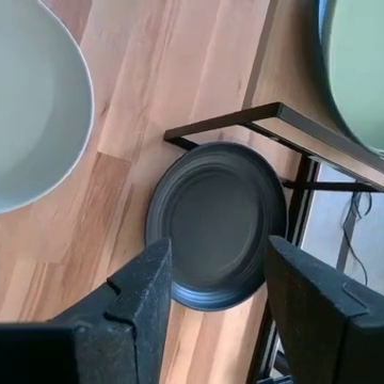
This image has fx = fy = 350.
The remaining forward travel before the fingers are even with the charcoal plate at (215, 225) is twenty-eight centimetres.
